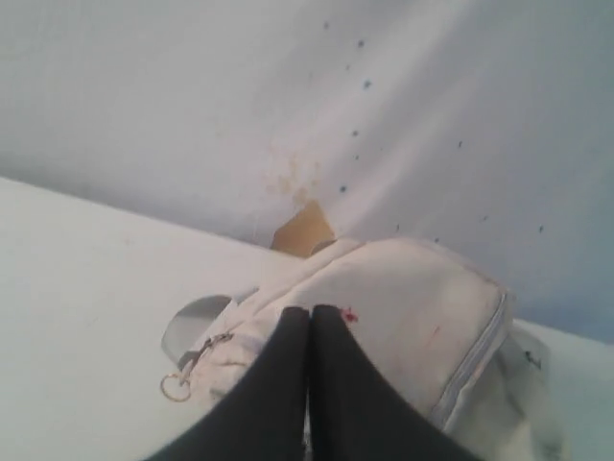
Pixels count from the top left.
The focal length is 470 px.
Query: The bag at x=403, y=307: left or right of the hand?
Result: right
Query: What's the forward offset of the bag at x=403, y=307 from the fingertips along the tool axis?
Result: ~35.0 cm
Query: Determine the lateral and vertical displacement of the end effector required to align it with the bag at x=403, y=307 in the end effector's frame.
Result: 10.6 cm right, 21.3 cm down
